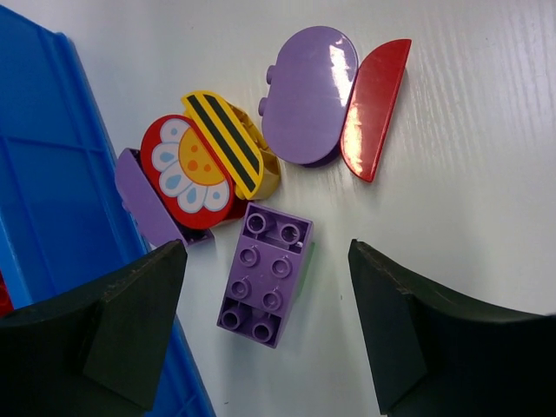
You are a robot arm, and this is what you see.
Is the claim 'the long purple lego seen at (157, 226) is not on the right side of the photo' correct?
Yes.
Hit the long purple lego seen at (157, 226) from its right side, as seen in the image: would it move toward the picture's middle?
No.
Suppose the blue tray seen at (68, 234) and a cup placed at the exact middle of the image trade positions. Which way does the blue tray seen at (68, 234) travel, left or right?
Right.
